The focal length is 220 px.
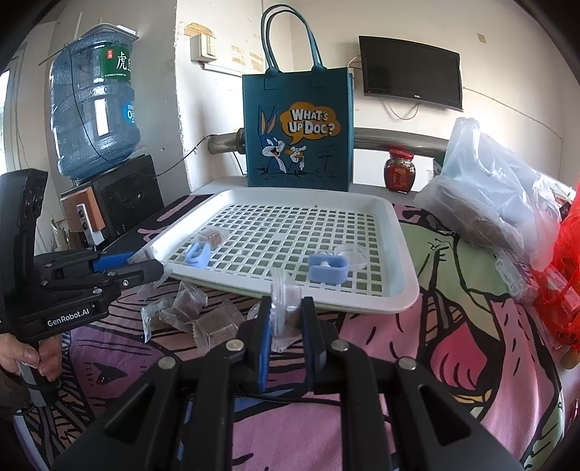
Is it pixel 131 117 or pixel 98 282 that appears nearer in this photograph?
pixel 98 282

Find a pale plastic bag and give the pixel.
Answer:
(500, 203)

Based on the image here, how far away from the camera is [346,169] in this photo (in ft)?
1.524

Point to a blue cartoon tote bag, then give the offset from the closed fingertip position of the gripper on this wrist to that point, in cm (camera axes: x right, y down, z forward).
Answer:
(297, 127), offset (2.4, -30.8, 33.6)

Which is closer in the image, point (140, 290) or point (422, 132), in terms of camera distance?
point (140, 290)

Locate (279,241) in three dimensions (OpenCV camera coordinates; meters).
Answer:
(-0.010, -0.003, 0.294)

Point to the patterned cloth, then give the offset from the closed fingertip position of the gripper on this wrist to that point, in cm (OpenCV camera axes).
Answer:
(453, 344), offset (14.9, 5.4, 1.5)

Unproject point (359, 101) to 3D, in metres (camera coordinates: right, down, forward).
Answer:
(0.504, -0.997, 1.259)

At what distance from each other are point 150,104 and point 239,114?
36.9 centimetres

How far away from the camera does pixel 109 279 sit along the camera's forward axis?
0.390 ft

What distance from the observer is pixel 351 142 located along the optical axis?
43.5 cm

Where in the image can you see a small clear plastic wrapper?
(286, 294)

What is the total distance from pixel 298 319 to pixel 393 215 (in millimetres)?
249

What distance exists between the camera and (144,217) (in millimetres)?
507

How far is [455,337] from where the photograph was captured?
149mm

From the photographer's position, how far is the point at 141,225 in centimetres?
39.3

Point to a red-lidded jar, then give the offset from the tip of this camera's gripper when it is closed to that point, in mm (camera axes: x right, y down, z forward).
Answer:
[399,170], offset (266, -212, 333)

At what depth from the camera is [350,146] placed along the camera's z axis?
44.0 centimetres

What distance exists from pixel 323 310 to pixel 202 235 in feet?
0.588

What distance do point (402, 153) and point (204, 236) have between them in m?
0.474

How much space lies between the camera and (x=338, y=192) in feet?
1.226

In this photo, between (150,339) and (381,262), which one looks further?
(381,262)
